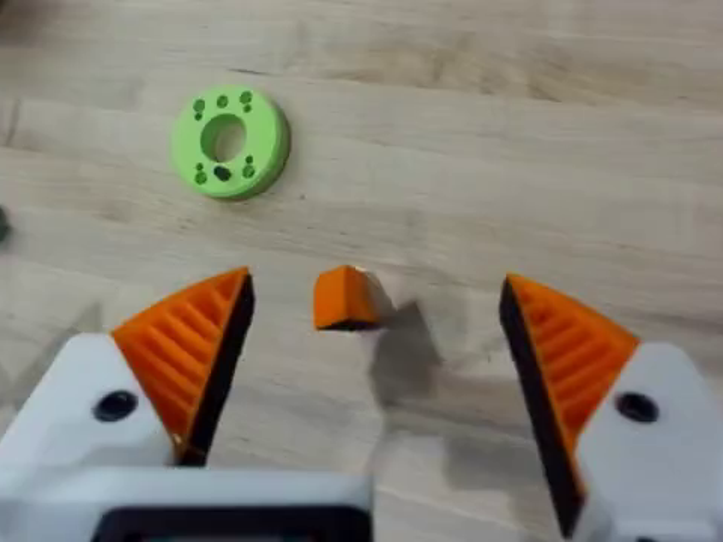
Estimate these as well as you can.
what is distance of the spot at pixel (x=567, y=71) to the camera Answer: Around 375 millimetres.
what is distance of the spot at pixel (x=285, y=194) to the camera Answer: Around 411 millimetres.
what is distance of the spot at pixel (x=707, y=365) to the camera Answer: Around 334 millimetres.
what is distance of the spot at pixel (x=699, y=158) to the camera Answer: Around 349 millimetres.
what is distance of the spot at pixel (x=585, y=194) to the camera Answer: Around 362 millimetres.
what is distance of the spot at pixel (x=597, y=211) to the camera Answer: Around 359 millimetres.
